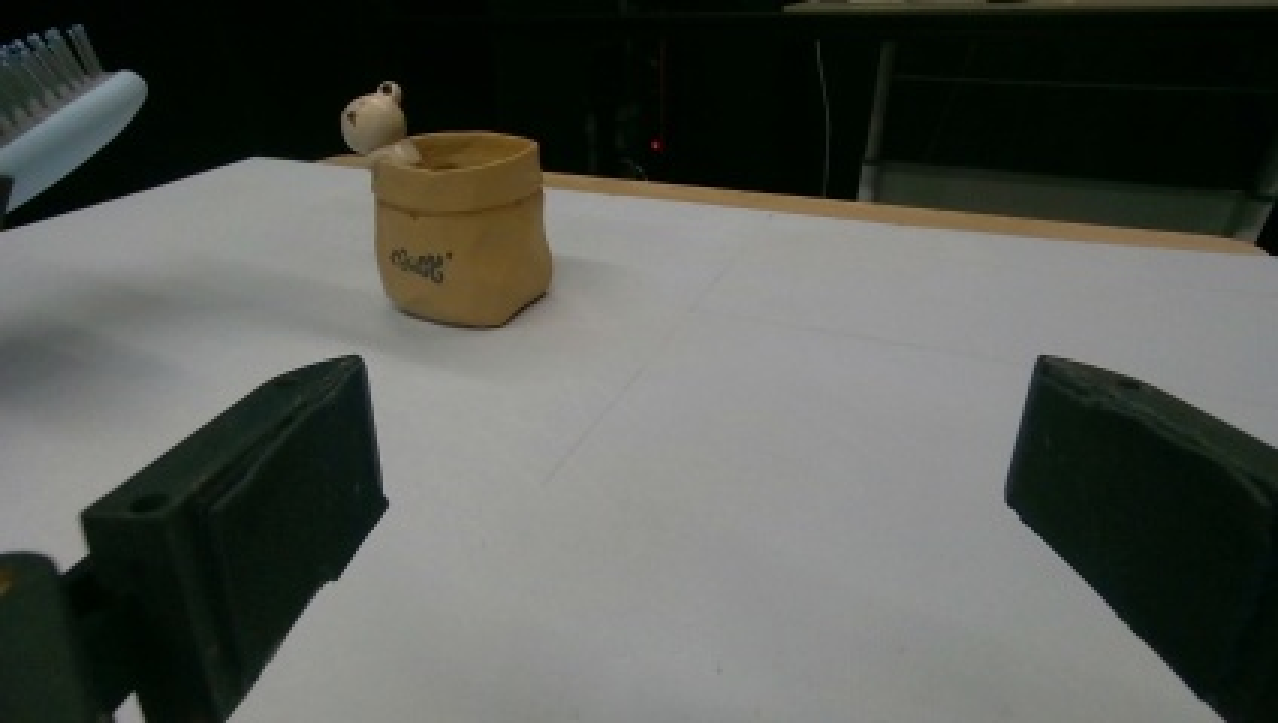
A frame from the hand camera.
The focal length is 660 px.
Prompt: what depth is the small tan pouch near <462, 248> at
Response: 28.8 cm.

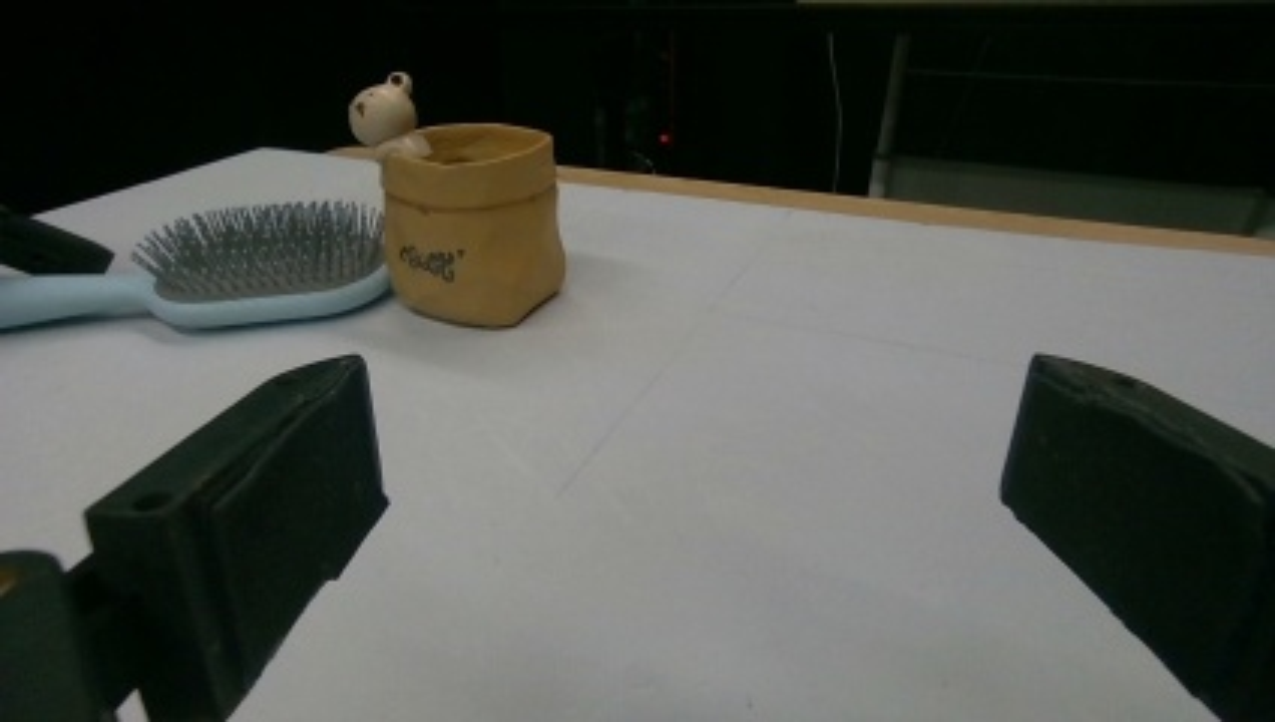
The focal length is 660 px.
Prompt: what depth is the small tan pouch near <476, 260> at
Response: 28.1 cm.

